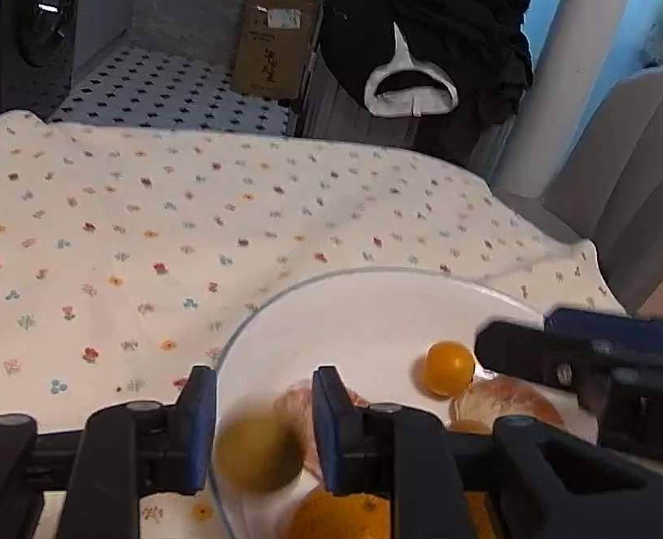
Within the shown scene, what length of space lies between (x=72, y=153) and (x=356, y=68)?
0.83 meters

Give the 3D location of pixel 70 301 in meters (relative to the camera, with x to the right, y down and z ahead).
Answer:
(-0.119, 0.016, 0.257)

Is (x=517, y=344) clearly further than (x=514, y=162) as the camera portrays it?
No

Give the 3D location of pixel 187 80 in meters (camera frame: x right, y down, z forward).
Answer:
(-0.585, -0.779, 2.339)

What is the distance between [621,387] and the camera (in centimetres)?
13.3

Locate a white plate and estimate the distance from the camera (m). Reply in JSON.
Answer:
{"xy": [377, 311], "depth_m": 0.278}

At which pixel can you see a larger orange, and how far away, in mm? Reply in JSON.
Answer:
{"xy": [343, 515], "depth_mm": 175}

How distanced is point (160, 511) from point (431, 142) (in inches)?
42.23

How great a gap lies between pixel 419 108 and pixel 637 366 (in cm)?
102.8

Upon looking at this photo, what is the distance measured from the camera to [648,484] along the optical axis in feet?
0.24

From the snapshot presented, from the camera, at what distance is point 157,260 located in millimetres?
305

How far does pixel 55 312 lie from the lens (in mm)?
248

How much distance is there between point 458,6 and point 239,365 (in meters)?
1.04

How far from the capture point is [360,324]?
0.891 feet

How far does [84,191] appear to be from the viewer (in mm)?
327

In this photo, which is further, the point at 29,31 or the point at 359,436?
the point at 29,31

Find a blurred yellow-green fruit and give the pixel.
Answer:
(260, 453)

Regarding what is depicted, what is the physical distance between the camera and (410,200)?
1.429 feet

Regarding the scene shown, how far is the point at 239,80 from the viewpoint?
7.748ft

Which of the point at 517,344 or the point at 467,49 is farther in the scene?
the point at 467,49
